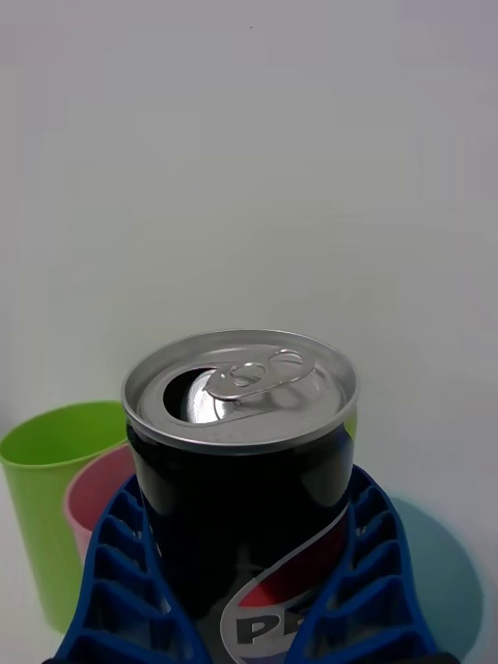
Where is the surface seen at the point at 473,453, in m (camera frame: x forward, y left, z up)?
(0.286, -0.162, -0.084)

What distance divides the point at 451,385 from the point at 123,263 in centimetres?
37.7

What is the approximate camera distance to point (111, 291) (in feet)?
1.712

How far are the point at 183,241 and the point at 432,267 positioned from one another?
0.244m

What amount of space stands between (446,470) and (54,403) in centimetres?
65.4

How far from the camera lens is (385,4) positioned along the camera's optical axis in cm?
27.0

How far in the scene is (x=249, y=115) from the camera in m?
0.345

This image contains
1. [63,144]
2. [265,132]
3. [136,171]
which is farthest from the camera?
[63,144]

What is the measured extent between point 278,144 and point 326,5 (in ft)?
0.321

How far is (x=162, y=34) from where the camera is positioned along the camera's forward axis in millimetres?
387

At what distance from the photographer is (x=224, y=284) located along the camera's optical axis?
39.7cm

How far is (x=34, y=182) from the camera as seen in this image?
0.584 meters

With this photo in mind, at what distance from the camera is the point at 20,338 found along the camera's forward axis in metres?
0.764

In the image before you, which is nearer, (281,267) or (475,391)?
(475,391)

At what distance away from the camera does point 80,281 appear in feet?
1.865

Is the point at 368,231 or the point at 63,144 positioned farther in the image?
the point at 63,144

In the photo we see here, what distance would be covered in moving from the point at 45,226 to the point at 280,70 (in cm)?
42.5

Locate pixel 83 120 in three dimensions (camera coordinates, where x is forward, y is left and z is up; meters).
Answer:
(0.482, 0.192, 0.256)

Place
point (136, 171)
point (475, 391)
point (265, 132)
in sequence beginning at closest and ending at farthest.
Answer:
point (475, 391)
point (265, 132)
point (136, 171)

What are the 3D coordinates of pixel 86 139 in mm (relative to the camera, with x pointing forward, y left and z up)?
(484, 190, 235)

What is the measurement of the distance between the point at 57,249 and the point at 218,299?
1.042ft

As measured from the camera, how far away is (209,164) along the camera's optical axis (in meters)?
0.376

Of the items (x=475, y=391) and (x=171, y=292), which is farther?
(x=171, y=292)
